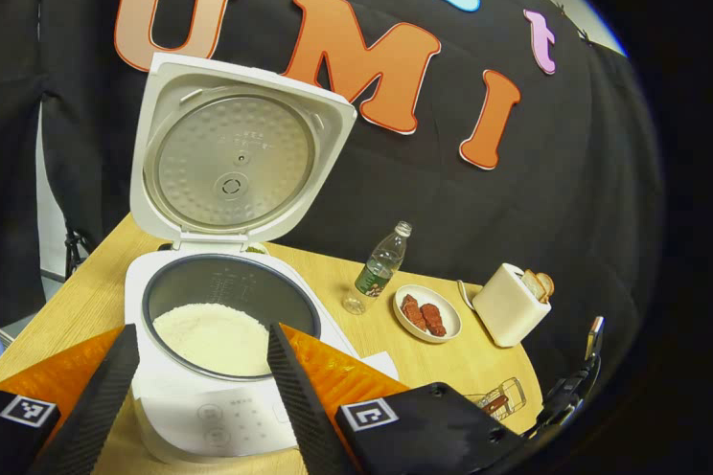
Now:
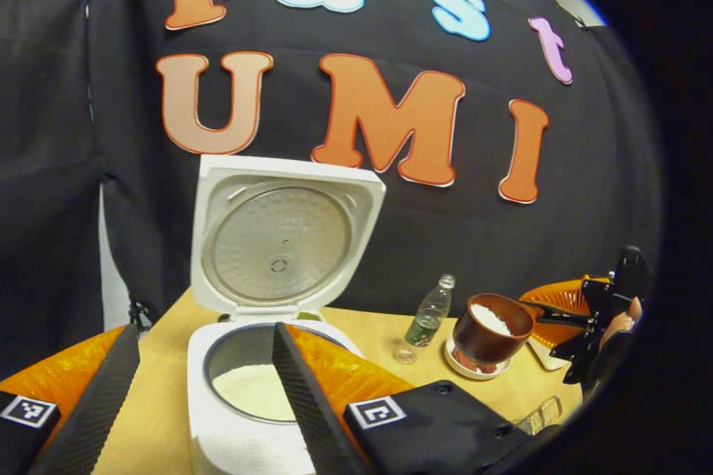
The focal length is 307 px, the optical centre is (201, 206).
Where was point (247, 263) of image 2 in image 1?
[196, 180]
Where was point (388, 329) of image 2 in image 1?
[336, 274]
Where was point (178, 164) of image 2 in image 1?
[126, 83]
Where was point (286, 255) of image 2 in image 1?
[240, 174]
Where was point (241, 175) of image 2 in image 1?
[198, 75]
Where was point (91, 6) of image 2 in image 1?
out of view
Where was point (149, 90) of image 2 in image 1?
[105, 9]
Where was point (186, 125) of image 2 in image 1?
[138, 43]
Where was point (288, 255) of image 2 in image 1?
[243, 174]
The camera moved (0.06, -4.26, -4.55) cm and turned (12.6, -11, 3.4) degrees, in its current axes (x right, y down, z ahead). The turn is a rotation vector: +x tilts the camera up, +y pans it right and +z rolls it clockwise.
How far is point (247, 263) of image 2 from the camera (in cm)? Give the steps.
Same point in image 1: (196, 180)
Lens distortion: too large to triangulate
Depth by eye ≈ 40.3 cm
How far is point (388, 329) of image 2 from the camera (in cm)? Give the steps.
Same point in image 1: (336, 274)
Lens distortion: too large to triangulate
Depth by eye ≈ 59.4 cm
